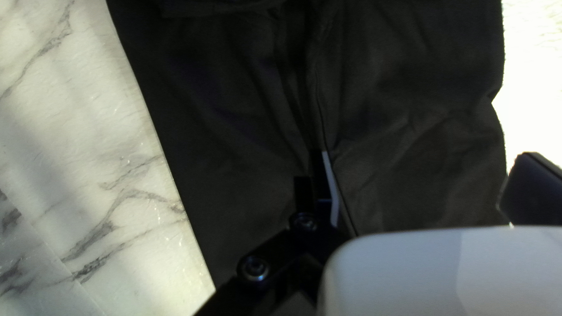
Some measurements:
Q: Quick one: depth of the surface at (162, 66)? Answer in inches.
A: 8.2 in
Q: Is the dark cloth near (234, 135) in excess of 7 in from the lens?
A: Yes
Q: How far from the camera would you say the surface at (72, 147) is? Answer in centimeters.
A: 25.1 cm
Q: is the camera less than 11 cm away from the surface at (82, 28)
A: No
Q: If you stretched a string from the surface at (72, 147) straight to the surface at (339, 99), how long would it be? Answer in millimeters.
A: 208 mm
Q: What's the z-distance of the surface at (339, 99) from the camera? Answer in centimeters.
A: 21.3 cm
